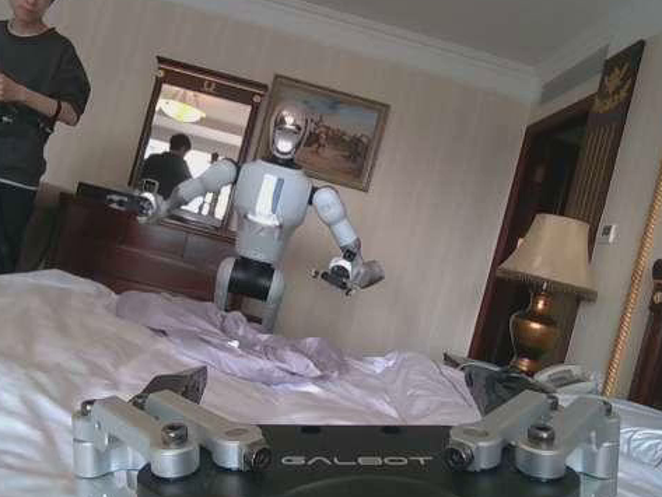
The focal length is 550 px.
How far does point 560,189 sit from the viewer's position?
12.053ft

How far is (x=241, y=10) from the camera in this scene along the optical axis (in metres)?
3.651

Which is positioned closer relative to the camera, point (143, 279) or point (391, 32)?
point (143, 279)

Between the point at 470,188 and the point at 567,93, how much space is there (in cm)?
83.2

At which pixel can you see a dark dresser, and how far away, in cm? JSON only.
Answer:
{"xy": [109, 234], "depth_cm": 311.5}

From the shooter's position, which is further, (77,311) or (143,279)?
(143,279)

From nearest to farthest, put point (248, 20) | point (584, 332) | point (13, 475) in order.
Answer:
point (13, 475) → point (584, 332) → point (248, 20)

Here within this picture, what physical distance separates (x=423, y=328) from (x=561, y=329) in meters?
1.259

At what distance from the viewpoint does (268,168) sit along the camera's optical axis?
6.805ft

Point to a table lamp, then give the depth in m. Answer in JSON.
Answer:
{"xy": [546, 279], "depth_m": 2.336}

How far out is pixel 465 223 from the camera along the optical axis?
3782 mm

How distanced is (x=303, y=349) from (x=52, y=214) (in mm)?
2324

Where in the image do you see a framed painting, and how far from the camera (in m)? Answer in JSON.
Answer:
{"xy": [335, 133], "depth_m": 3.699}

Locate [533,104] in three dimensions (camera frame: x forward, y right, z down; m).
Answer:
(3.801, 1.389, -0.989)

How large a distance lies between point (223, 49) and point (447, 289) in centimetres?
221.0

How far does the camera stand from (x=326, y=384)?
3.964 ft

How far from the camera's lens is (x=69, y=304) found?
1366 mm

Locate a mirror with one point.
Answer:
(195,136)

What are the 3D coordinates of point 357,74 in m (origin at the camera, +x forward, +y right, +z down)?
(3.723, 0.179, -1.175)

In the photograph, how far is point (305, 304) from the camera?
3706 mm

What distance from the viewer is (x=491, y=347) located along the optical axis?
3.664 meters
